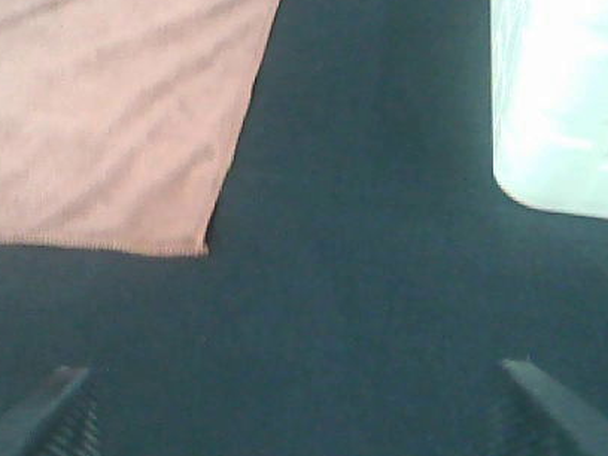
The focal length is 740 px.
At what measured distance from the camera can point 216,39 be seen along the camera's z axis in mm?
564

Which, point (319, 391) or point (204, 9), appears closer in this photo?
point (319, 391)

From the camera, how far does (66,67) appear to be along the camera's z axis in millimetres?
538

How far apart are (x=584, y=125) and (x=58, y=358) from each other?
306 millimetres

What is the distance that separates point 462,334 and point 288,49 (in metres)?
0.264

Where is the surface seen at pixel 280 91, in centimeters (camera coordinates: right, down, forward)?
(-1.7, -9.7, 53.1)

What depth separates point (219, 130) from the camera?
0.503m

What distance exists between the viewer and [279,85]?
1.756 ft

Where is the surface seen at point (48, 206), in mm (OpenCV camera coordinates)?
(-158, -13, 458)

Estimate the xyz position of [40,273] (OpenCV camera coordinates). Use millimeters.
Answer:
(-151, 26, 426)

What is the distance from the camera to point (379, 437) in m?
0.370

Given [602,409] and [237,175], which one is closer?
[602,409]

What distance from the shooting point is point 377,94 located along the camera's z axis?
1.748 feet

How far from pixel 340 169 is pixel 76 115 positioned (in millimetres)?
185

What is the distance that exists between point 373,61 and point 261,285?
0.712 feet

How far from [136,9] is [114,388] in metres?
0.327

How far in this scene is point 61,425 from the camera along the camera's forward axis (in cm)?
10.0

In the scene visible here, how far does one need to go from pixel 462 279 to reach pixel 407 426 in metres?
0.100

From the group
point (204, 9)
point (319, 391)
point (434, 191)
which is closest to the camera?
point (319, 391)

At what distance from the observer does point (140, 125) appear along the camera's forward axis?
504 mm

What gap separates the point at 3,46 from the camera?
0.549m

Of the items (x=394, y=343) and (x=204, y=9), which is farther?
(x=204, y=9)

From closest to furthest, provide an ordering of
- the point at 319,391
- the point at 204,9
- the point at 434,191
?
the point at 319,391 < the point at 434,191 < the point at 204,9
